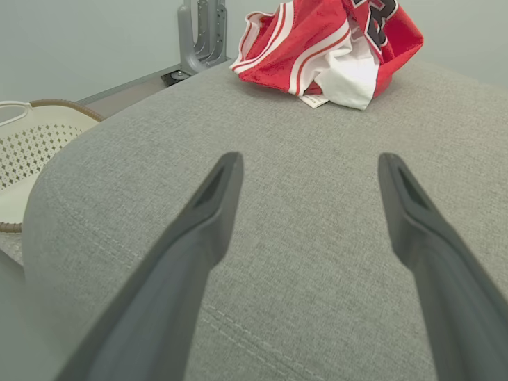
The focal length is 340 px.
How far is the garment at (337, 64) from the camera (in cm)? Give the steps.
Physical size ≈ 13.4 cm
Edges: (288, 1), (368, 103)
Apparent size = √((368 - 288)² + (103 - 1)²) = 130 px
Distance from the camera = focal length × physical size / apparent size = 340 × 13.4 / 130 = 35.0 cm
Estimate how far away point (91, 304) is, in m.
0.202
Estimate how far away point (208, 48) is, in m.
0.933
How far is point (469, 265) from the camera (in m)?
0.072
